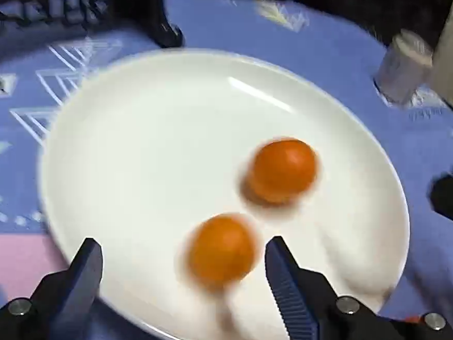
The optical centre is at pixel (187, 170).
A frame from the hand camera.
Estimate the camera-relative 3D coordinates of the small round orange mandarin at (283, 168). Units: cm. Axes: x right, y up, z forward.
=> 5.8, -0.4, 18.3
